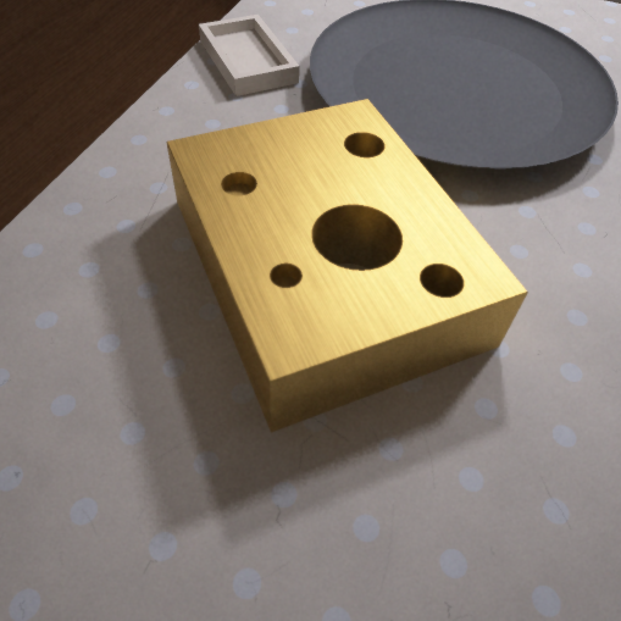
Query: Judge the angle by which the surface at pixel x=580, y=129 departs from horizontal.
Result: 21 degrees
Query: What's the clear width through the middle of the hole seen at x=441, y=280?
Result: 0.9 inches
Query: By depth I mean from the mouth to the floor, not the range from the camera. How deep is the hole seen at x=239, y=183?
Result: 0.3 inches
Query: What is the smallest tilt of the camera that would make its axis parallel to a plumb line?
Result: 37 degrees
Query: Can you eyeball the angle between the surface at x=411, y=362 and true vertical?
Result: 0 degrees
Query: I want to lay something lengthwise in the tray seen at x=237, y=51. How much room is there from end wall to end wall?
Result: 3.1 inches
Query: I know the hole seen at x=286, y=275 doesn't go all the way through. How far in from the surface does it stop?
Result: 0.4 inches
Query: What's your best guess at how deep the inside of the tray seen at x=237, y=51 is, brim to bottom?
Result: 0.4 inches
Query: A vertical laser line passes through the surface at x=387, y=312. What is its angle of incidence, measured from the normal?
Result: 0 degrees
